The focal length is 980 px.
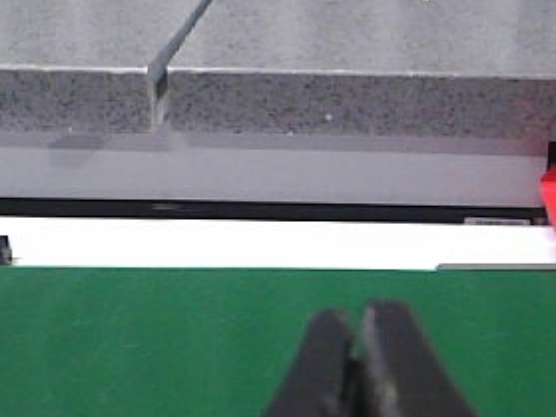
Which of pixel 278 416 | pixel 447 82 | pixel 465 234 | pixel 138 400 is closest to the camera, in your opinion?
pixel 278 416

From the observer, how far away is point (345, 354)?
0.329ft

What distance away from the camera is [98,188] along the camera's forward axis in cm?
59.4

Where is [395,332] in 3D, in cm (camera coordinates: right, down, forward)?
(1.2, 1.3, 10.4)

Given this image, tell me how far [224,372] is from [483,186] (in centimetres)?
27.3

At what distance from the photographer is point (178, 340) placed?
35.7 cm

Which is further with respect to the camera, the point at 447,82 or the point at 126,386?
the point at 447,82

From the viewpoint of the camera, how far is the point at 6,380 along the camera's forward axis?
341 millimetres

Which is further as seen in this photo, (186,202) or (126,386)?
(186,202)

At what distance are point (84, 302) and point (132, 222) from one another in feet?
0.671

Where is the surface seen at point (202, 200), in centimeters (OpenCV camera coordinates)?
(-4.5, -0.5, 59.1)

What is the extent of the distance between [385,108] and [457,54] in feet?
0.189

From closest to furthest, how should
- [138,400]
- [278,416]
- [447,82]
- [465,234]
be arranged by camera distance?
[278,416], [138,400], [447,82], [465,234]

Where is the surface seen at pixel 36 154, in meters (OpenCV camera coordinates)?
(-0.140, -0.032, 0.584)

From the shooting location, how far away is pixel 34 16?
629 mm

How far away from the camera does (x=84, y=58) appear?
552mm

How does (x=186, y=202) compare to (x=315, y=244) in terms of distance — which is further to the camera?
(x=186, y=202)

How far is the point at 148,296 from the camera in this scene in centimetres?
38.2

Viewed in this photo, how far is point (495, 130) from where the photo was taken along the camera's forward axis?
53.4 cm

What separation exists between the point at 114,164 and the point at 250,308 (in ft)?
0.769

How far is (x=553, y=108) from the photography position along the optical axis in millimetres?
524

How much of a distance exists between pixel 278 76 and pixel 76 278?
0.185 metres

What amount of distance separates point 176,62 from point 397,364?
0.462m
